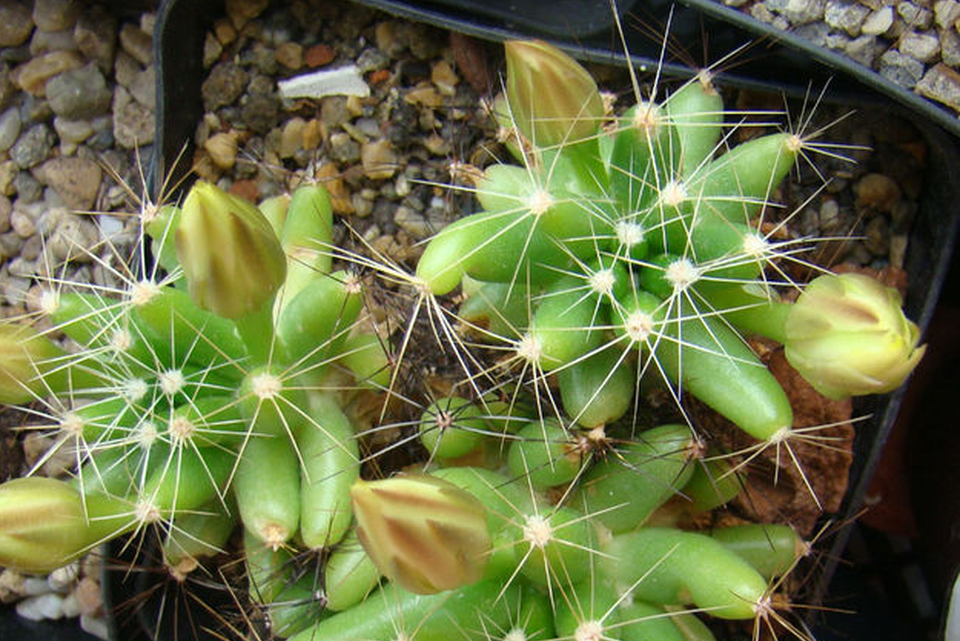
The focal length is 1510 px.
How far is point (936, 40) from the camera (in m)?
0.184
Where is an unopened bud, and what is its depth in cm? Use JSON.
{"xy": [23, 524], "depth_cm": 16.6}
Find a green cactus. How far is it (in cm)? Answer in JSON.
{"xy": [636, 254], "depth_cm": 17.1}
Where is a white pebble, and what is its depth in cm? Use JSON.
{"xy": [324, 83], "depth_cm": 22.2}
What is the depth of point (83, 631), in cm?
24.1
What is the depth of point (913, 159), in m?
0.206
